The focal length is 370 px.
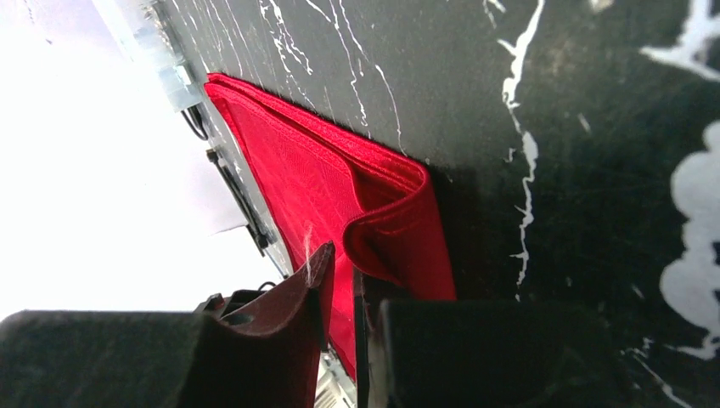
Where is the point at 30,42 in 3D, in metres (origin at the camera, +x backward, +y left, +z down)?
(-0.501, 0.453, -0.226)

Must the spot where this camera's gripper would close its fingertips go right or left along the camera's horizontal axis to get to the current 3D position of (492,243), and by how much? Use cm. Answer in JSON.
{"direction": "right", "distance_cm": 3.6}

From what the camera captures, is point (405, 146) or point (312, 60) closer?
point (405, 146)

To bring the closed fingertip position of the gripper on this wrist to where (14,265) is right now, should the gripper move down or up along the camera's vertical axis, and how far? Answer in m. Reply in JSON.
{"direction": "down", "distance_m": 0.075}

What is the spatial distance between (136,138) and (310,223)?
1.750 ft

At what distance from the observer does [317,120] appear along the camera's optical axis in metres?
0.124

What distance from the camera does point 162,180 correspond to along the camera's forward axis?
2.135 ft

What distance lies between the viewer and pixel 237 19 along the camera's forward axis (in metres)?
0.150

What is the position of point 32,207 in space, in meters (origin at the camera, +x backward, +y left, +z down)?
(-0.568, 0.512, 0.000)

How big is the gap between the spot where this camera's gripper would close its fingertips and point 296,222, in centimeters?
11.4

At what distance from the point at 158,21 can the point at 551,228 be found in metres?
0.385

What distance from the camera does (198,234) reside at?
0.724 metres

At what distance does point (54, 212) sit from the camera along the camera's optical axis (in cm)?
58.5

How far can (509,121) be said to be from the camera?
58mm

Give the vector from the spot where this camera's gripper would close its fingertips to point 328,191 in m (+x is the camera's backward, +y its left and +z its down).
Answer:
(-0.003, 0.006, -0.024)

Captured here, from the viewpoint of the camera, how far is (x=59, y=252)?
2.000 ft

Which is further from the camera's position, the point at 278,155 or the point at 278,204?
the point at 278,204

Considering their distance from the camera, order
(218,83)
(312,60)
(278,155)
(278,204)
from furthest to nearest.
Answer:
(278,204) > (218,83) > (278,155) > (312,60)

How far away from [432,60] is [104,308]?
0.820m

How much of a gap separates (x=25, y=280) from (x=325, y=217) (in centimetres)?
69.1

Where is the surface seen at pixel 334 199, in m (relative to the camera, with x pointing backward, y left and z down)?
(-0.151, 0.011, -0.003)

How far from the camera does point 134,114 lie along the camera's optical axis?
0.591 metres

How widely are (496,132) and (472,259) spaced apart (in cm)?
3.6

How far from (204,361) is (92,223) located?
2.406 ft

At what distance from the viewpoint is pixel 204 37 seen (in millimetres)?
227

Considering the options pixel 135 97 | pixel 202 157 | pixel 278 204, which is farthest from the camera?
pixel 202 157
